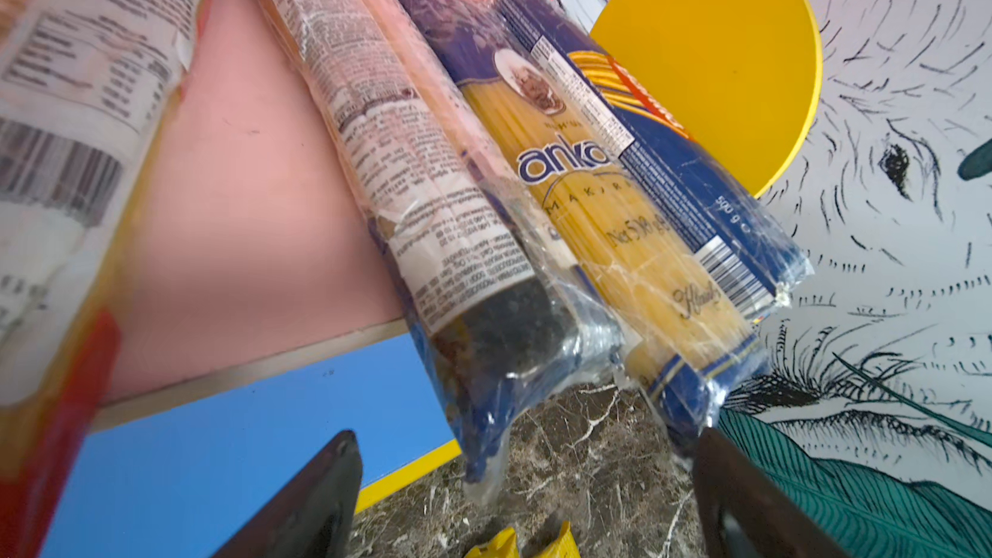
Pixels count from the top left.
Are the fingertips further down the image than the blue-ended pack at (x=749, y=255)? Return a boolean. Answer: True.
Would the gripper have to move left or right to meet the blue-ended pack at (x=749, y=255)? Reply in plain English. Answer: For alignment with the blue-ended pack at (x=749, y=255), the direction of travel is right.
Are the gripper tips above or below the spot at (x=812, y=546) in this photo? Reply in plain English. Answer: The gripper tips appear above the spot at (x=812, y=546) in the photo.
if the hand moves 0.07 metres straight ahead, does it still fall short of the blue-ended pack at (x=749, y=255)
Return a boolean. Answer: true
